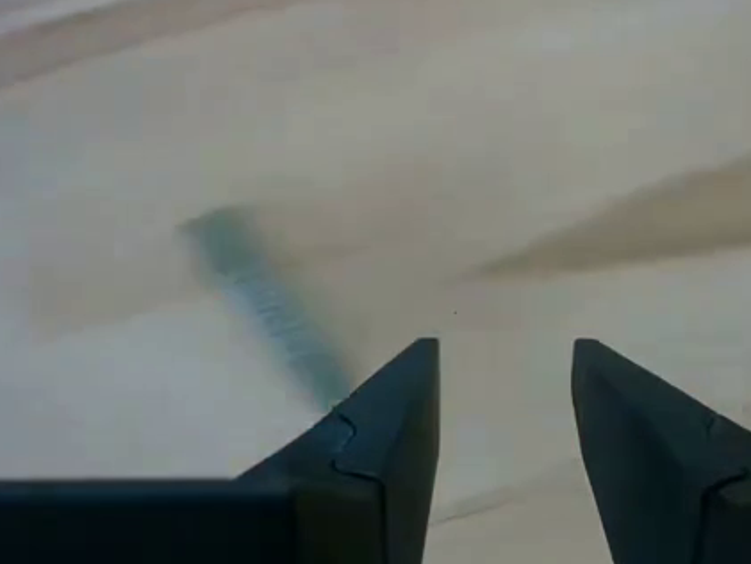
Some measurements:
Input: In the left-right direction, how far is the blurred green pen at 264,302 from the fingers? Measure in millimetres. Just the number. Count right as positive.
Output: -71
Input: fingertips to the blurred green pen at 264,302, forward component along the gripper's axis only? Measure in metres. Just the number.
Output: 0.067
